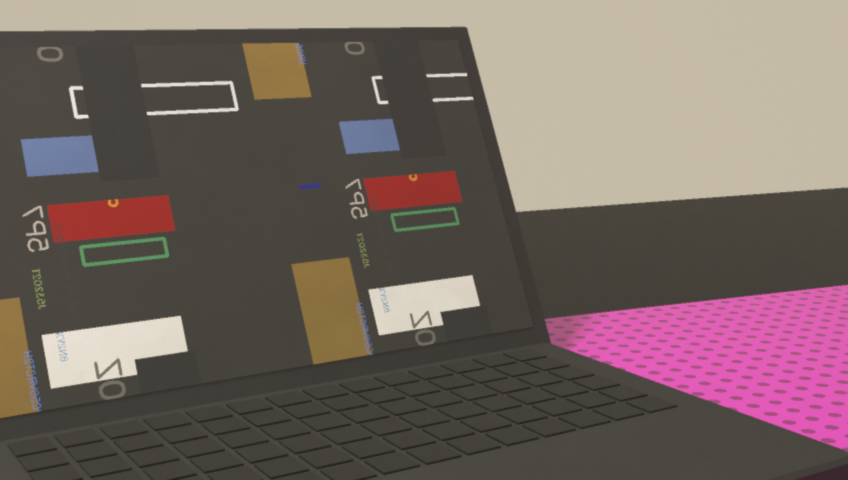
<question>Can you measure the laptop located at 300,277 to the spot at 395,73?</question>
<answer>5.2 inches.</answer>
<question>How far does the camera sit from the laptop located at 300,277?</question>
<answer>22.6 inches.</answer>
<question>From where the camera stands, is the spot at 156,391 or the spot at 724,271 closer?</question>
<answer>The spot at 156,391.</answer>
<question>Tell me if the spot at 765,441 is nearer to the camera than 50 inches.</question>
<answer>Yes.</answer>
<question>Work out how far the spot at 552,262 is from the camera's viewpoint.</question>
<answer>158.9 inches.</answer>
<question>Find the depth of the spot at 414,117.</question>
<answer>24.9 inches.</answer>
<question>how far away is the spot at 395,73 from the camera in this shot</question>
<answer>25.0 inches.</answer>
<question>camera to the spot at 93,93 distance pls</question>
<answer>21.7 inches.</answer>
